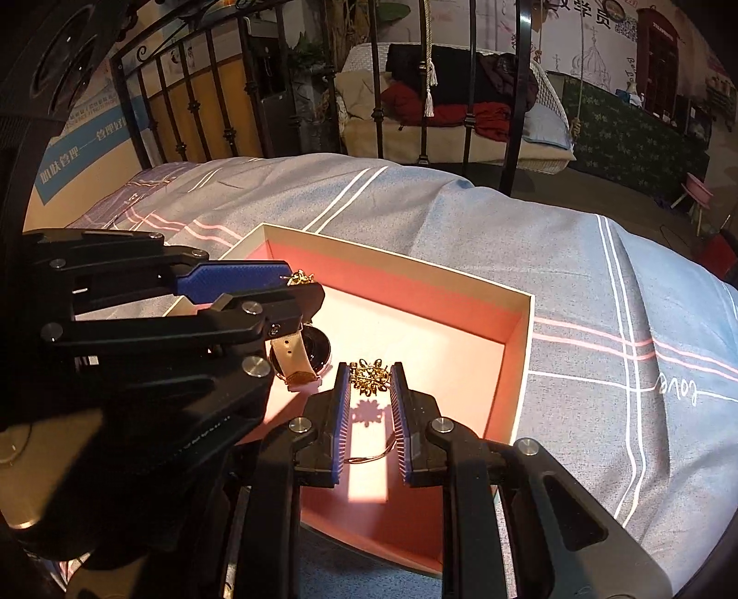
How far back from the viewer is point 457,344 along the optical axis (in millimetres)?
177

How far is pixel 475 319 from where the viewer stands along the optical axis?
171 mm

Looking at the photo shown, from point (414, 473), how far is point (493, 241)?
0.739 ft

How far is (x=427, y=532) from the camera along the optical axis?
10.3 cm

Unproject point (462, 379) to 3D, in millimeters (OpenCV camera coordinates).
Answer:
(58, 49, 160)

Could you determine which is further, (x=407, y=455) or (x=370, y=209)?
(x=370, y=209)

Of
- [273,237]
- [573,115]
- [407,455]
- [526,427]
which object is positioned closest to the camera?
[407,455]

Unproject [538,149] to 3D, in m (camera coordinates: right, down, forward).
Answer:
(0.700, -0.608, 0.893)

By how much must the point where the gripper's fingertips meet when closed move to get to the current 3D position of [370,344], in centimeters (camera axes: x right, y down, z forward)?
(0.1, -0.6, 5.2)

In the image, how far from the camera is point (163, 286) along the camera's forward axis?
91 mm

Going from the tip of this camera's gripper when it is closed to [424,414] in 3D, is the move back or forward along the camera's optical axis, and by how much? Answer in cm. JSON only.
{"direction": "back", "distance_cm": 4.5}

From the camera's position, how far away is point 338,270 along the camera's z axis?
0.20 meters

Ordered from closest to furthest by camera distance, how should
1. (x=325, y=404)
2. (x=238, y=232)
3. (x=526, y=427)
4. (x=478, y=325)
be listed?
(x=325, y=404), (x=526, y=427), (x=478, y=325), (x=238, y=232)

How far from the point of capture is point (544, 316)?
0.18 meters

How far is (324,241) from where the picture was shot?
0.18 meters

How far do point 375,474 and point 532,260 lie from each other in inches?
8.32

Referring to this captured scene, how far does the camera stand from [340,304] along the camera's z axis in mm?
205

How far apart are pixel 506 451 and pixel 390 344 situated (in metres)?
0.12

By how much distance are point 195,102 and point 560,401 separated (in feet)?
3.30

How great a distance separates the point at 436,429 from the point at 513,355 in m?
0.09

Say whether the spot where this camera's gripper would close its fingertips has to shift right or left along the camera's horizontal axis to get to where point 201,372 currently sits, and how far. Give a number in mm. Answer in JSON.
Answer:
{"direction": "left", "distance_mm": 37}

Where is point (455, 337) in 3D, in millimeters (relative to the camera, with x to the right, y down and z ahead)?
(58, 26, 180)

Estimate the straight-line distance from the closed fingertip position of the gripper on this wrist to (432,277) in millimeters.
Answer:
71

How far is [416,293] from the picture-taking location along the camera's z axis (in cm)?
18.0

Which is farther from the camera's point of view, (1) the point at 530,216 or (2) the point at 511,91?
(2) the point at 511,91

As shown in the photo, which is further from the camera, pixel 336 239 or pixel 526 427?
pixel 336 239

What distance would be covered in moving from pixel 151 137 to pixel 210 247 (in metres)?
0.97
